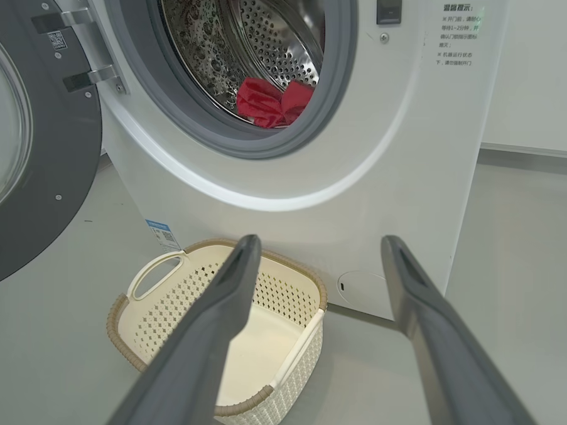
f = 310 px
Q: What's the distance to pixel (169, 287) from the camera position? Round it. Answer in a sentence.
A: Looking through the camera, pixel (169, 287) is about 52 cm away.
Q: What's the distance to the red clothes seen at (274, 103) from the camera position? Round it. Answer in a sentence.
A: Looking through the camera, the red clothes seen at (274, 103) is about 49 cm away.
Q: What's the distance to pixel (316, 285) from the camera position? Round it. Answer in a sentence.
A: Looking through the camera, pixel (316, 285) is about 43 cm away.
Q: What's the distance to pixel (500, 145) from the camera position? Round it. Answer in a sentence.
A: Looking through the camera, pixel (500, 145) is about 82 cm away.
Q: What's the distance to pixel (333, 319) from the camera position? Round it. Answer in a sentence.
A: Looking through the camera, pixel (333, 319) is about 54 cm away.
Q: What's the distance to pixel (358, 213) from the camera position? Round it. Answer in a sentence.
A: Looking through the camera, pixel (358, 213) is about 39 cm away.
